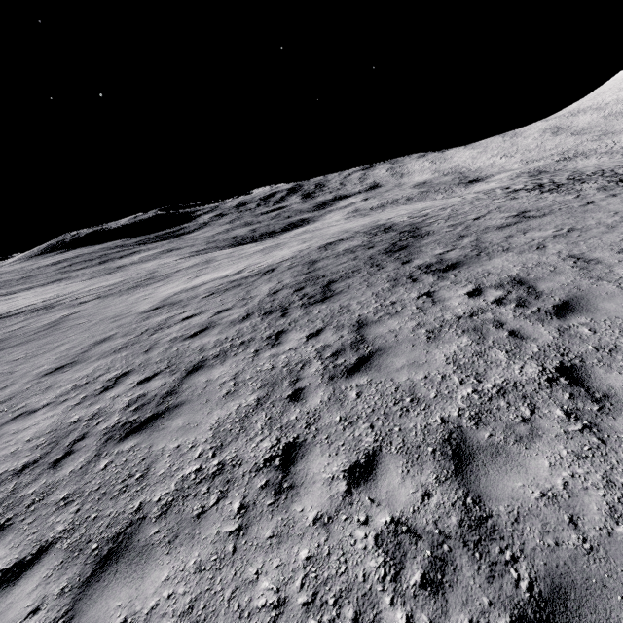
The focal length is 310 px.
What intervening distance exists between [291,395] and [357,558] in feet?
9.27

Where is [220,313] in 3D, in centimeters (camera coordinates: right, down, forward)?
(-318, 8, 1088)

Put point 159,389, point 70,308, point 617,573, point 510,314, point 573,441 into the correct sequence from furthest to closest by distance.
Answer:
point 70,308, point 159,389, point 510,314, point 573,441, point 617,573

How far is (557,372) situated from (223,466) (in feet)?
16.3

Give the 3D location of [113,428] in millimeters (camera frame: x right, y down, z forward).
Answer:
(-3691, 2186, 5805)

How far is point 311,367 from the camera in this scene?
6219mm

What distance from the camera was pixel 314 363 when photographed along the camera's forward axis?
632 cm

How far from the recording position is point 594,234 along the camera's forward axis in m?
9.89

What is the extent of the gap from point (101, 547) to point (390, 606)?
3.26 metres

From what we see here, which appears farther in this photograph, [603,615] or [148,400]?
[148,400]

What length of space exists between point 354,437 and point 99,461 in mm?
4132

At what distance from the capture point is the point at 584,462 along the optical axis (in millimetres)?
3240

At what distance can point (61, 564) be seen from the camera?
11.5 feet

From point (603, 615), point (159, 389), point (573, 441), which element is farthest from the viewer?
point (159, 389)

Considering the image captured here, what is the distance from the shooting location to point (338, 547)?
9.89ft

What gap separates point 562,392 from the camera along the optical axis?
4172mm

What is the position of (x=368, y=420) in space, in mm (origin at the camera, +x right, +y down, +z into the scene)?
(824, 1571, 4508)

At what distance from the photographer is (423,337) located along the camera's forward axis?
6.30m

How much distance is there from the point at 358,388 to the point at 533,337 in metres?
3.23

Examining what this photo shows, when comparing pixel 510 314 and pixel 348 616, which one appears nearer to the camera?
pixel 348 616

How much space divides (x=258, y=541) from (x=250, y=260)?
18.3 meters

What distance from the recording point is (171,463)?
4598 millimetres

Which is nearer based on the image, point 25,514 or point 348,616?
point 348,616
